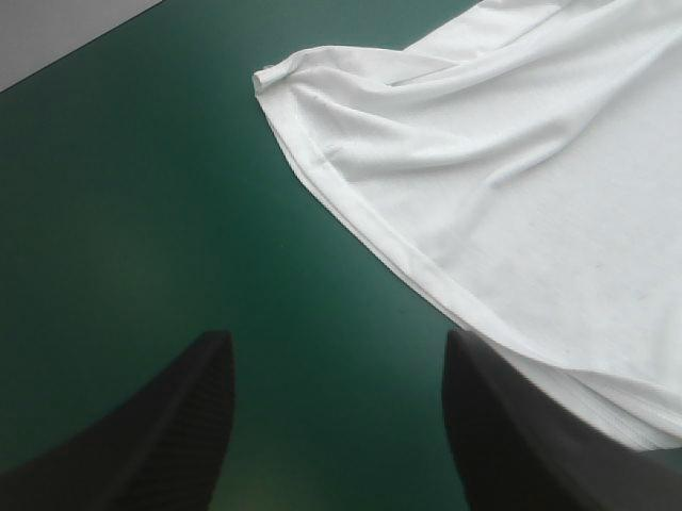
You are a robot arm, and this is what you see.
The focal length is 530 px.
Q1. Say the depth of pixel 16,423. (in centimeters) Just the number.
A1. 42.6

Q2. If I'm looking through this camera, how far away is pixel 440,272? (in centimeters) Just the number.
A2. 38.9

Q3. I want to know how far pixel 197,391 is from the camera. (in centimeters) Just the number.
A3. 9.3

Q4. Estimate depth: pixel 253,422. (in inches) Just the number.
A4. 15.3

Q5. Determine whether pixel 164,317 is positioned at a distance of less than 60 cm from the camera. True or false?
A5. true

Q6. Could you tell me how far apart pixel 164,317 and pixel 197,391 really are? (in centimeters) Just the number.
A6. 35.6

